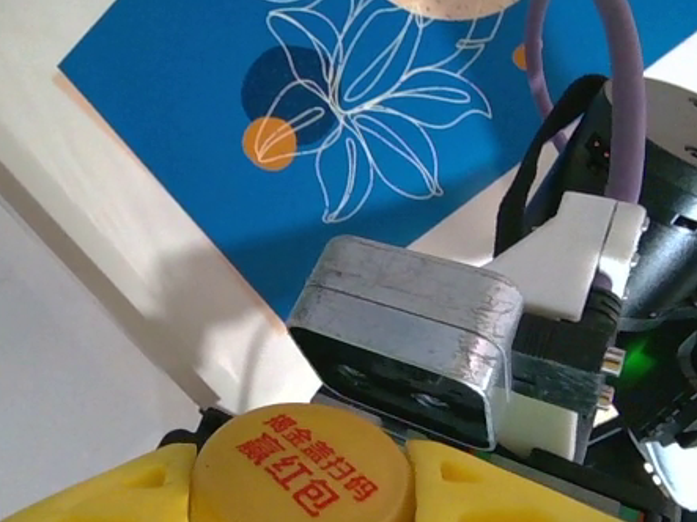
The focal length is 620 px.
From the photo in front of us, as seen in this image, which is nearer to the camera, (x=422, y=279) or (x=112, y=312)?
(x=422, y=279)

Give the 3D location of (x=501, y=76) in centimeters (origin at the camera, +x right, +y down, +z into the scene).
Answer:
(15.5, -19.0, 64.6)

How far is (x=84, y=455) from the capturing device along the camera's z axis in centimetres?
55.1

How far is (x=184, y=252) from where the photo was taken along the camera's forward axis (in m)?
0.740

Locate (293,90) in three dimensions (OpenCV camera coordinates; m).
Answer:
(-0.060, -0.185, 0.666)

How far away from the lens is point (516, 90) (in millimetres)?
649

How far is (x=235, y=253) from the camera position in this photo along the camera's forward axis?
735 millimetres

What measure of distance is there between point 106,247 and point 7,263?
148 mm

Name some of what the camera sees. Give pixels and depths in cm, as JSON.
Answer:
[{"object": "yellow cap", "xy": [302, 496], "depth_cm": 8.1}]

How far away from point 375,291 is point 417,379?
0.019m

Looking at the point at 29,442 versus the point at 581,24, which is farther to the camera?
the point at 581,24

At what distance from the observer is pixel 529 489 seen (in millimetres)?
78

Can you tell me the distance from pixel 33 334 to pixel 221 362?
10.09 inches

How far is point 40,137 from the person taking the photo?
2.327ft

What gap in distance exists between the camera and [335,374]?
148mm

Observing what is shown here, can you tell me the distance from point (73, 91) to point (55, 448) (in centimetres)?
40.1

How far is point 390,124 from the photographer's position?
0.670 metres
